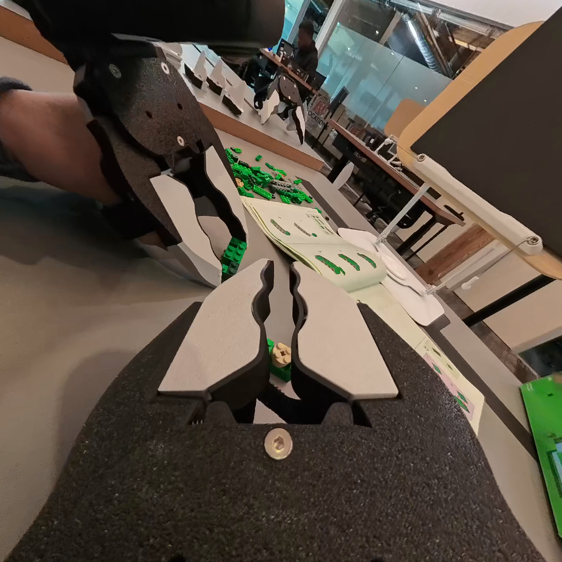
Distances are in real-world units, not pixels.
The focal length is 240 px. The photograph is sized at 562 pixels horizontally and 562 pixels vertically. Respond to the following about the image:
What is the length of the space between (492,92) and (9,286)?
0.581 m

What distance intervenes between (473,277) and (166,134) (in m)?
3.959

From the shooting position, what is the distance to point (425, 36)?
3.524 meters

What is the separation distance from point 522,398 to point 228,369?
20.99 inches

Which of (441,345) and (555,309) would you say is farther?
(555,309)

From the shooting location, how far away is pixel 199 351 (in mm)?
74

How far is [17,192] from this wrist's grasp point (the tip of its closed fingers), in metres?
0.194

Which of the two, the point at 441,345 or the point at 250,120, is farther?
the point at 250,120

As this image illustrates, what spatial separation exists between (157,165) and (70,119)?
0.049 metres

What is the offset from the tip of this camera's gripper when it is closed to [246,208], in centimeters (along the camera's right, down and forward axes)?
(-4.6, -8.9, 17.8)

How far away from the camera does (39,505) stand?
0.288 ft

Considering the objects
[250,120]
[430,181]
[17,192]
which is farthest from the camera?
[250,120]

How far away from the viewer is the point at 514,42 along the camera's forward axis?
34.3cm

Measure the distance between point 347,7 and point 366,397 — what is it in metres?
6.611

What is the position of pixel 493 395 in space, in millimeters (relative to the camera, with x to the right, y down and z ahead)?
(300, 162, 333)

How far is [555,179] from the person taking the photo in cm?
29.7

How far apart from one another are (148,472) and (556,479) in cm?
41.3

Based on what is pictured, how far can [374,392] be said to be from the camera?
2.49 inches

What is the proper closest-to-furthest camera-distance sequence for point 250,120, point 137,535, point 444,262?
point 137,535, point 250,120, point 444,262

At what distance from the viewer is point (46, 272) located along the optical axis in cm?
14.1

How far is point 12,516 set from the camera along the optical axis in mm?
83

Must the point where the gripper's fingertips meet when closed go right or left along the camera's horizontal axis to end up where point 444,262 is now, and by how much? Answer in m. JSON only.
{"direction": "right", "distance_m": 1.487}

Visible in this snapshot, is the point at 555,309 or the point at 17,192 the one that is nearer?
the point at 17,192

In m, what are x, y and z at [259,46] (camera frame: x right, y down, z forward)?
(-0.009, -0.102, 0.103)

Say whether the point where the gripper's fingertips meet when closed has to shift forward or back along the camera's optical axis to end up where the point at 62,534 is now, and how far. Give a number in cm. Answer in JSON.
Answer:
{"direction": "back", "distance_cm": 10.5}

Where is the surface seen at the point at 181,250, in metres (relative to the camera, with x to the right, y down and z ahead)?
(-0.067, -0.021, 0.159)

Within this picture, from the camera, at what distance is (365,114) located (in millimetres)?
4270
